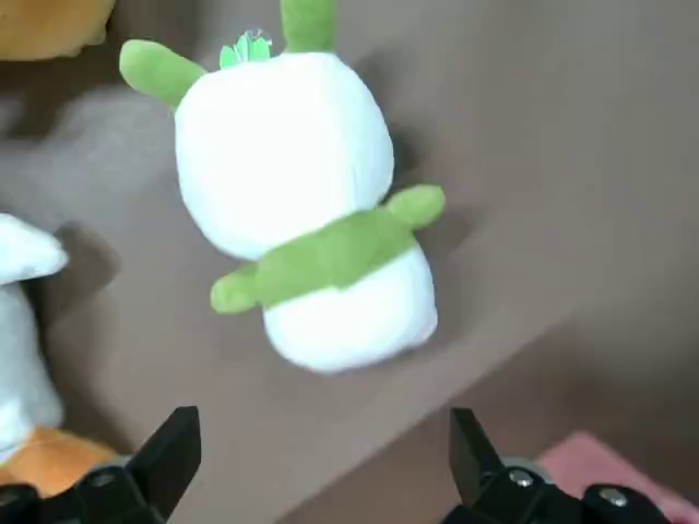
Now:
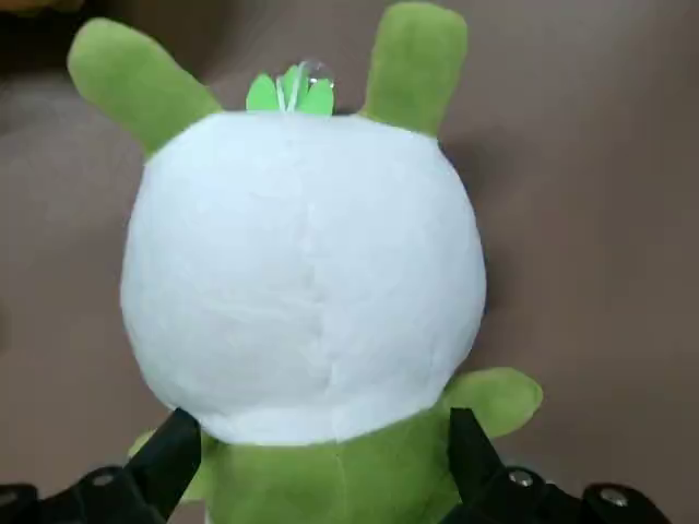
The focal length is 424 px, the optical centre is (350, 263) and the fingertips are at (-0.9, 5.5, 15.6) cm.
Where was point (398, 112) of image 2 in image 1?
[305, 43]
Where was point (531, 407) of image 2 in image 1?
[439, 203]
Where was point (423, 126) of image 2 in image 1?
[321, 47]
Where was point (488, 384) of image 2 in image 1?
[407, 195]
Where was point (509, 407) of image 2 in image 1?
[421, 202]
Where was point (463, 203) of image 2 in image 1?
[359, 87]
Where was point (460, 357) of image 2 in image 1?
[384, 181]
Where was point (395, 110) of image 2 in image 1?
[303, 42]
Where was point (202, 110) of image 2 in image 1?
[199, 74]
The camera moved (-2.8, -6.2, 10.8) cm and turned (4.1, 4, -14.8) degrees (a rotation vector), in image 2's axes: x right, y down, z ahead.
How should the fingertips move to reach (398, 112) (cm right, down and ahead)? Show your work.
Match in image 1: (305, 43)
Lens distortion: small
With the camera's turn undone = (305, 43) rotated by (-4.1, -4, 14.8) degrees = (330, 71)
Disparity in x = 330 - 398 = -68 px
Pixels from centre = 330 - 350 = -20 px
Depth = (focal length * move right - pixels from centre * move ahead) / disparity = (424 * (-2.8) - (-20) * 10.8) / (-68) = (-1187.2 - (-216)) / (-68) = -971.2 / (-68) = 14.3 cm
Right of the camera = (x - centre x) * depth / focal length = (398 - 350) * 14.3 / 424 = 1.6 cm
Down from the camera = (y - centre y) * depth / focal length = (112 - 263) * 14.3 / 424 = -5.1 cm
From the fingertips = (right, down, depth) - fingertips = (1.6, -5.1, 14.3) - (-0.9, 5.5, 15.6) = (2.5, -10.6, -1.3) cm
Between the fingers? no
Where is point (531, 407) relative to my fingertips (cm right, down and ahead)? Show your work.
Match in image 1: (439, 203)
Lens distortion: small
With the camera's turn undone = (439, 203) rotated by (-4.1, -4, 14.8) degrees = (417, 254)
Disparity in y = 254 - 407 = -153 px
Pixels from centre = 254 - 263 = -9 px
Depth = (focal length * move down - pixels from centre * move ahead) / disparity = (424 * (-6.2) - (-9) * 10.8) / (-153) = (-2628.8 - (-97.2)) / (-153) = -2531.6 / (-153) = 16.5 cm
Right of the camera = (x - centre x) * depth / focal length = (531 - 350) * 16.5 / 424 = 7.0 cm
Down from the camera = (y - centre y) * depth / focal length = (407 - 263) * 16.5 / 424 = 5.6 cm
From the fingertips = (right, down, depth) - fingertips = (7.0, 5.6, 16.5) - (-0.9, 5.5, 15.6) = (7.9, 0.1, 0.9) cm
Between the fingers? no
